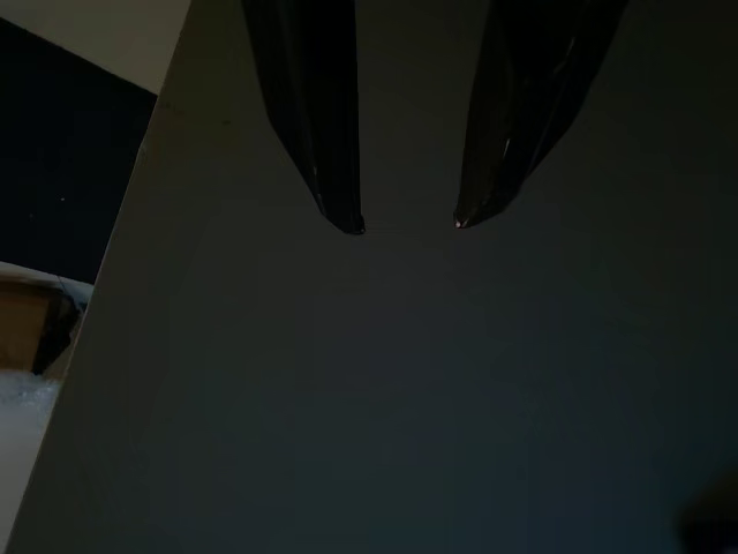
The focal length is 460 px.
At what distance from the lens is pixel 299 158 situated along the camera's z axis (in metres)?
0.09

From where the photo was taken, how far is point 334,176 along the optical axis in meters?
0.08

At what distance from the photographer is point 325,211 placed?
0.10 m

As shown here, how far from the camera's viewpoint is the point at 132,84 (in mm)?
941

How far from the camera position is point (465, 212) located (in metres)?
0.11

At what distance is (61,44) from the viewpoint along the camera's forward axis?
2.825 feet

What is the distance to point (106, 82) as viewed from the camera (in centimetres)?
93.1

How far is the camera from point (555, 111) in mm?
72
